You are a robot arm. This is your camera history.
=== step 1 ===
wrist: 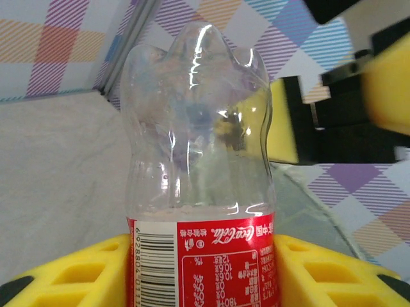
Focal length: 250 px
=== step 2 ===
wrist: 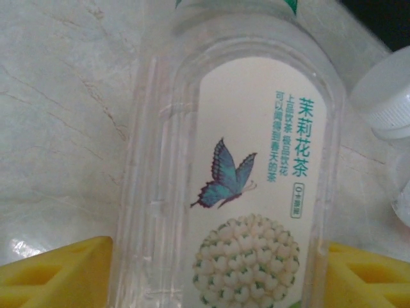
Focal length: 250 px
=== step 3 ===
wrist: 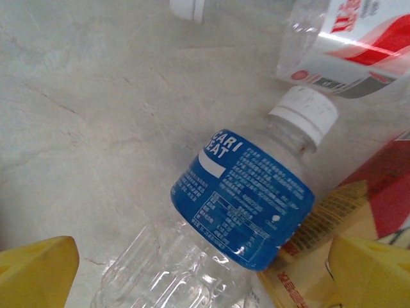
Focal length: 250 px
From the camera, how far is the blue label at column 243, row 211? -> 10.5 cm
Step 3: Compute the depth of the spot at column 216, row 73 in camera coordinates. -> 16.5 cm
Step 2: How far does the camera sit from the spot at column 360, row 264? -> 6.9 cm
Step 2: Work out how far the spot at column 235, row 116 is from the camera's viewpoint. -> 6.1 cm
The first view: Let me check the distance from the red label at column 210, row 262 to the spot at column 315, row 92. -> 62.6 cm
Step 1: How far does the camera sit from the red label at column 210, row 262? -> 6.6 cm
